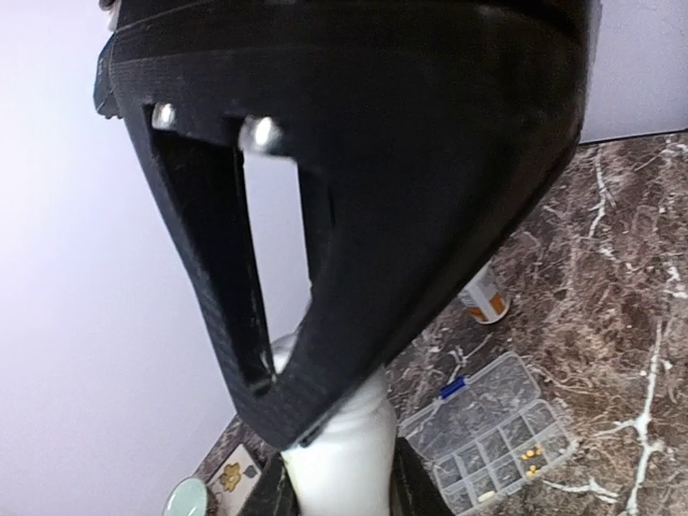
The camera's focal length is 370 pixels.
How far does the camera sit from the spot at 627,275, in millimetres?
309 millimetres
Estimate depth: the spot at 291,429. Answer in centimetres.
6.0 centimetres
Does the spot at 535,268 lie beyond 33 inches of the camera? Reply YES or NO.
NO
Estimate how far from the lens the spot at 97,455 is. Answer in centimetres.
50.9 centimetres
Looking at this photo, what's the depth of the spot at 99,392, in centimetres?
52.3 centimetres
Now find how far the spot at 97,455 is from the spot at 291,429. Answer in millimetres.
699 millimetres
